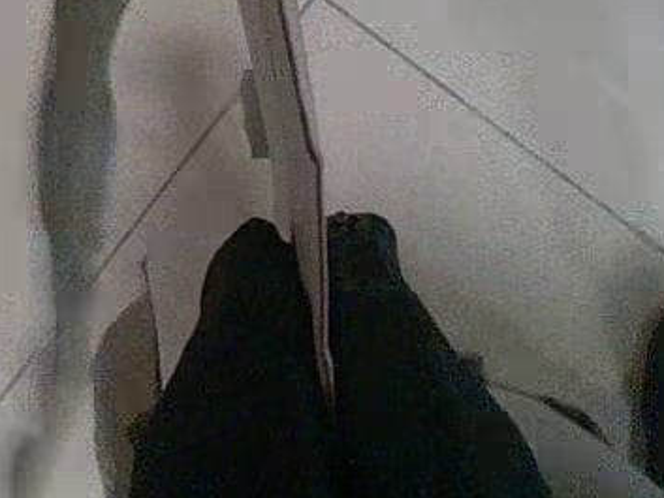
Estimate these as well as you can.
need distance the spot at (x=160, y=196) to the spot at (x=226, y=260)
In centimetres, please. About 54.3cm
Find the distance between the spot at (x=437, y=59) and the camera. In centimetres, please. About 63.8cm
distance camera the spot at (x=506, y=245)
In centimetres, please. About 64.1cm
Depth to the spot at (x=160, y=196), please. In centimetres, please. About 61.1cm
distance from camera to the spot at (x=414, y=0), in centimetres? About 63.5cm
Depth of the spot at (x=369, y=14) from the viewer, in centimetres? About 63.7cm
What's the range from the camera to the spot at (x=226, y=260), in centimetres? About 8.5cm
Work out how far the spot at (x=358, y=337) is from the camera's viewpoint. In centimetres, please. About 7.2cm
